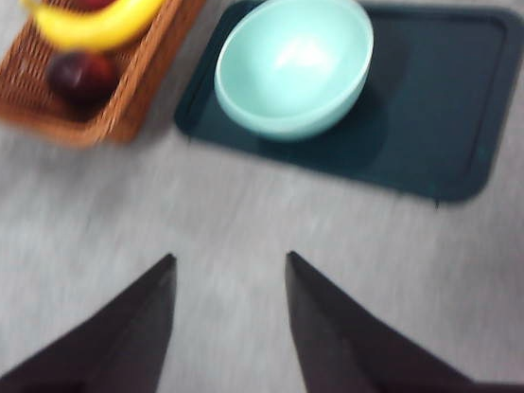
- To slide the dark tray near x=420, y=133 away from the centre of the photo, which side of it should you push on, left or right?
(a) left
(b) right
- (a)
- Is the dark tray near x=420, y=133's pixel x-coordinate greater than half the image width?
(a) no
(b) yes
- (b)
